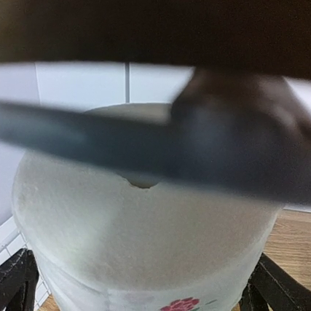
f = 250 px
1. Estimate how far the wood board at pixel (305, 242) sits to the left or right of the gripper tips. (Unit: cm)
15 to the right
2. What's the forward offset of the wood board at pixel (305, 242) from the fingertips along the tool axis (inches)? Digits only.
2
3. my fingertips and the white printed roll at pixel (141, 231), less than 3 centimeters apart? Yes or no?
No
